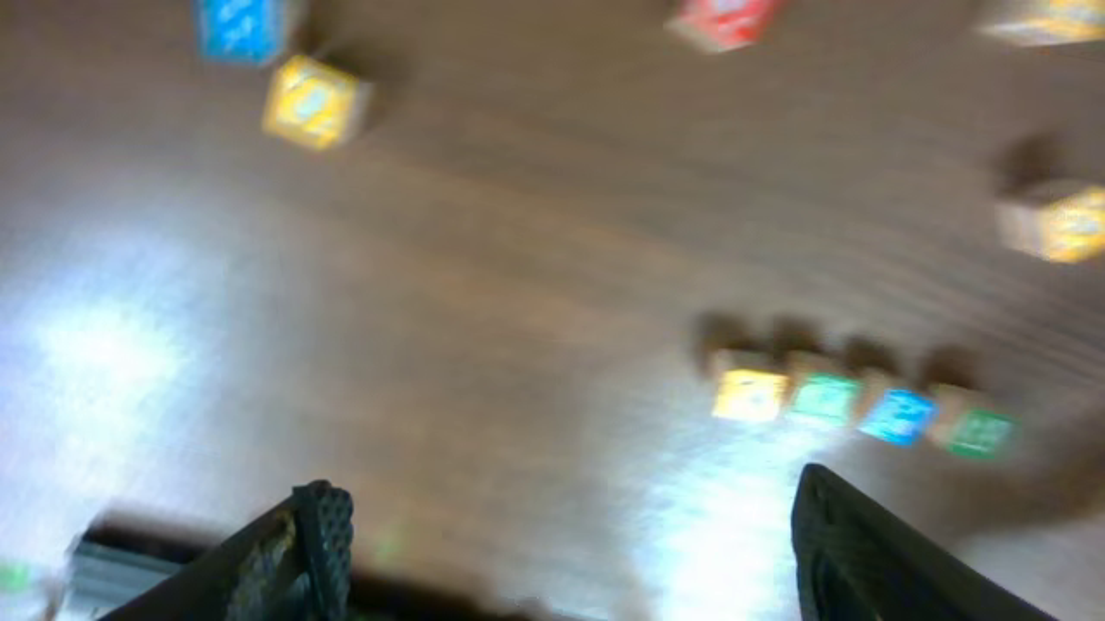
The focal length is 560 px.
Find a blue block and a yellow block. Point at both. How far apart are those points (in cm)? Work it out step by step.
Blue block: at (900, 416), depth ≈ 32.8 cm
Yellow block: at (750, 390), depth ≈ 31.8 cm
Offset across the image ≈ 9.4 cm
Depth offset = 32.8 − 31.8 = 1.0 cm
Straight-line distance = √(offset across the image² + depth offset²) = √(9.4² + 1.0²) = 9.5 cm
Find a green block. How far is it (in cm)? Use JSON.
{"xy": [826, 395], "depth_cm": 32.0}
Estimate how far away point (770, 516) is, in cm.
38.8
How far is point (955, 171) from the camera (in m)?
0.308
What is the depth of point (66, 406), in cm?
35.9
